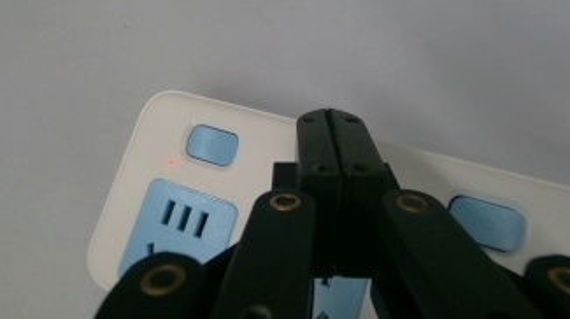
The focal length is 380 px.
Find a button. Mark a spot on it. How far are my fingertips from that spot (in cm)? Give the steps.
Where the fingertips would meet: pixel (317, 134), depth ≈ 11.2 cm
Button: pixel (211, 144), depth ≈ 12.7 cm
Ahead = object depth - fingertip depth = 12.7 - 11.2 = 1.5 cm
Right of the fingertips ≈ -3.4 cm
Down from the fingertips ≈ 0.4 cm
Distance = √(ahead² + right² + down²) = √(1.5² + (-3.4)² + 0.4²) = 3.7 cm
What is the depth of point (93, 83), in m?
0.184
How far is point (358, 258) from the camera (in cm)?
7.6
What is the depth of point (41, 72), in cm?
19.5
